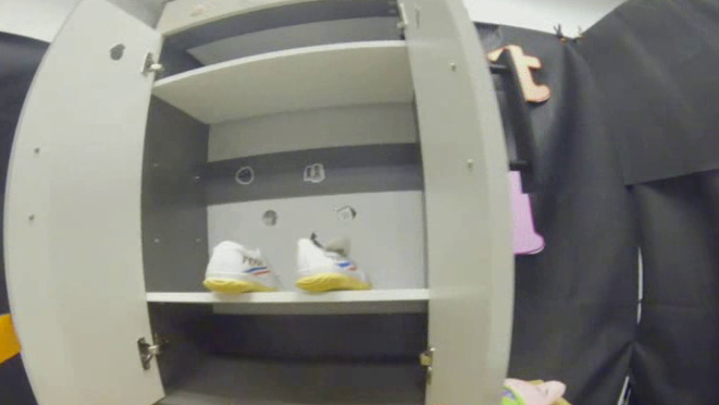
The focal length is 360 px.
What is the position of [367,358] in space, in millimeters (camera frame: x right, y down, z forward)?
(19, 357, 641)

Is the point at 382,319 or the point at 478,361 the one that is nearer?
the point at 478,361

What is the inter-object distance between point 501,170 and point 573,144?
3.251 ft

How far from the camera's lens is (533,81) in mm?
1022

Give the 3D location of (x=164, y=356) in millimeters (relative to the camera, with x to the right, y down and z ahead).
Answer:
(-346, 289, 483)

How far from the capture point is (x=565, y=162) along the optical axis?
0.951m

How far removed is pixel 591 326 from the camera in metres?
0.852

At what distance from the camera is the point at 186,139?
0.703 metres

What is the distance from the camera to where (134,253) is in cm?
47.7

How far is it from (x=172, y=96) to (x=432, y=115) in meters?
0.531

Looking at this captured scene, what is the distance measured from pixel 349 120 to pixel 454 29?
1.862 feet

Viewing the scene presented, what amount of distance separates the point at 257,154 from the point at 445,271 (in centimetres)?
61.0

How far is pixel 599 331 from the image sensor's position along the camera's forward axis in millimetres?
842

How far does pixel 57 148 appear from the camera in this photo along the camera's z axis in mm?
328

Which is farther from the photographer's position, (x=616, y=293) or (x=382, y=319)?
(x=616, y=293)

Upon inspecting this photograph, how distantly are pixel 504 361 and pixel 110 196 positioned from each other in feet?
1.812

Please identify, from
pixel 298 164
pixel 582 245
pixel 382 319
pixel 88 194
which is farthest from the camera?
pixel 582 245

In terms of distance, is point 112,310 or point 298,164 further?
point 298,164

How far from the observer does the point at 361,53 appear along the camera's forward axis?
1.833 ft

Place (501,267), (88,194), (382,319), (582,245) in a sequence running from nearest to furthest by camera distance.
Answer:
(501,267), (88,194), (382,319), (582,245)

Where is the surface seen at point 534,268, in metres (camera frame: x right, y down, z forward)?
(0.513, 0.189, 0.906)

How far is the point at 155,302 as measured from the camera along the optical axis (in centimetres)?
47.9

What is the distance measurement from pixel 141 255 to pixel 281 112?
49.7cm
